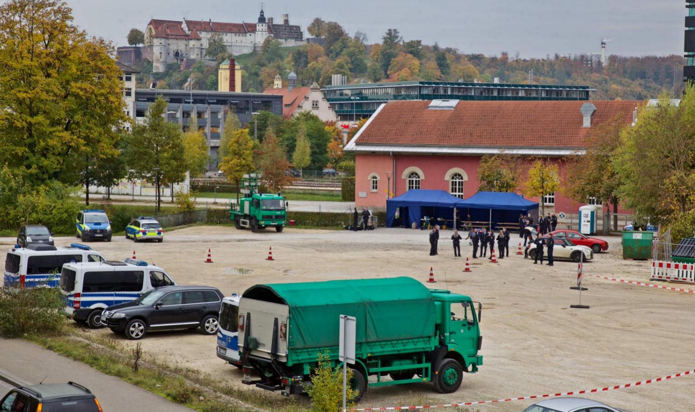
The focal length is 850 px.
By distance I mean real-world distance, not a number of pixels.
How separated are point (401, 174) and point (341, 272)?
32475 mm

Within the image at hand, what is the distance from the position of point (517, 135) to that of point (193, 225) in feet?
80.9

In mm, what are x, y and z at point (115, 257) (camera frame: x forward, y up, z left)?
(37884, -2256, 10282)

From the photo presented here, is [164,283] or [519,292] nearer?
[164,283]

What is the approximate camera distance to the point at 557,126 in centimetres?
6298

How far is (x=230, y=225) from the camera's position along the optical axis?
188 feet

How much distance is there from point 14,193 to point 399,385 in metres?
38.6

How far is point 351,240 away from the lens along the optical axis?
48382 millimetres

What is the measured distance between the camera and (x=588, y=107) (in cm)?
6315

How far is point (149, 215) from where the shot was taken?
59274mm

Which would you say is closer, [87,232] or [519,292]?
[519,292]

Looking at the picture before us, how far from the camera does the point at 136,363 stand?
17726mm

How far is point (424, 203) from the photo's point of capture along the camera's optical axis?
56.0 m

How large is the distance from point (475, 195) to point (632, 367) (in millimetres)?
35644

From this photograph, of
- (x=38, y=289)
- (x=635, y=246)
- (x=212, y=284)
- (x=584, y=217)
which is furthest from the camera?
(x=584, y=217)

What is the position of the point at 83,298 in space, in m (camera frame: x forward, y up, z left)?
(23.15, -2.50, 7.13)

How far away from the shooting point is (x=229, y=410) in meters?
14.8

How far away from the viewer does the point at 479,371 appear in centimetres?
1907

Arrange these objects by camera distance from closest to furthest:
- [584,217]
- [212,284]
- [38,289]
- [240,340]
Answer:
1. [240,340]
2. [38,289]
3. [212,284]
4. [584,217]

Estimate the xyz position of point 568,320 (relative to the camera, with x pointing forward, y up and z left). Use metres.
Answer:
(25.66, -3.43, -6.65)

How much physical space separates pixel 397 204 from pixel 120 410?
43264mm

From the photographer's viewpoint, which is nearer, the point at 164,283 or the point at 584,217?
the point at 164,283

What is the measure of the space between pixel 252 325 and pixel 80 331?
26.8ft
